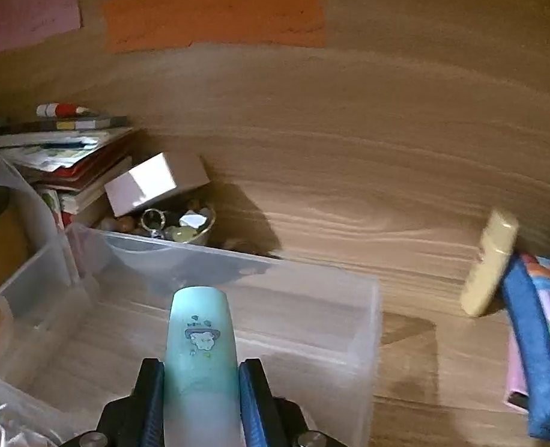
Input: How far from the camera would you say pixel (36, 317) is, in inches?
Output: 9.4 inches
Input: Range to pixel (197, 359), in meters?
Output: 0.109 meters
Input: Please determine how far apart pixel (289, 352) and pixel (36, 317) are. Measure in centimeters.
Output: 20.2 centimeters
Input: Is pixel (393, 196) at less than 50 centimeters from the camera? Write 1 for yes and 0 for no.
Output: 1
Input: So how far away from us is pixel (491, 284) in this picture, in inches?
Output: 11.4 inches
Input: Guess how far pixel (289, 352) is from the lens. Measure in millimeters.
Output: 276 millimeters
